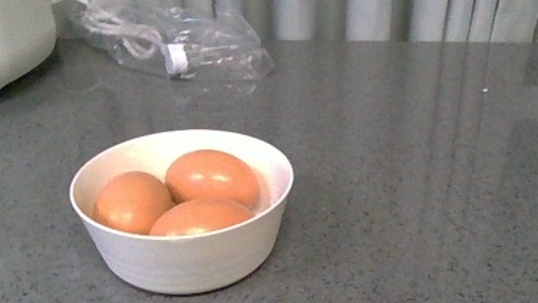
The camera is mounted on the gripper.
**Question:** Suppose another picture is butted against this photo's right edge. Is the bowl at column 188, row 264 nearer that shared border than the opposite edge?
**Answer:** no

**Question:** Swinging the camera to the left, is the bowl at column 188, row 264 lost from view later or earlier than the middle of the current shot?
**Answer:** later

